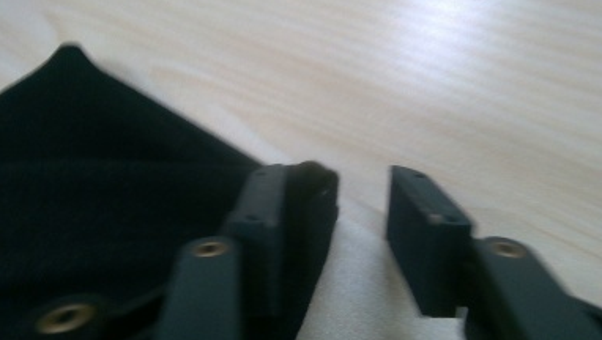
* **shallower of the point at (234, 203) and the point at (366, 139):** The point at (234, 203)
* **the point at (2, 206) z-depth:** 117 mm
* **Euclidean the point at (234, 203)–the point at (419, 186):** 57 mm
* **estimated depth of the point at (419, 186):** 85 mm
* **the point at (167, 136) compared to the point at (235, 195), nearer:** The point at (235, 195)
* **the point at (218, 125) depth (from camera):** 150 mm
